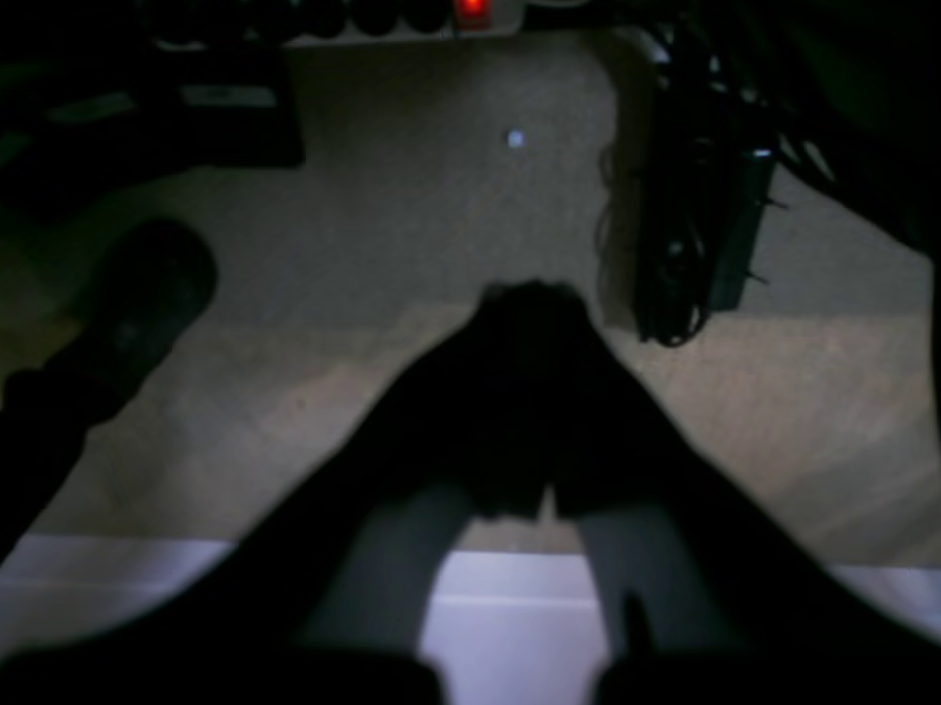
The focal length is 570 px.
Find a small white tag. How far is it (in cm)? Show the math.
Position in the image: (197, 95)
Opposite edges: (182, 95), (275, 97)
Size in pixels = √((275 - 182)² + (97 - 95)²) = 93 px
Physical size ≈ 9.7 cm
Depth = focal length × physical size / size in pixels = 570 × 9.7 / 93 = 59.5 cm
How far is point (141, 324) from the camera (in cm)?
70.5
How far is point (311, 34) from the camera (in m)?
0.454
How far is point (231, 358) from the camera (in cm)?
82.8
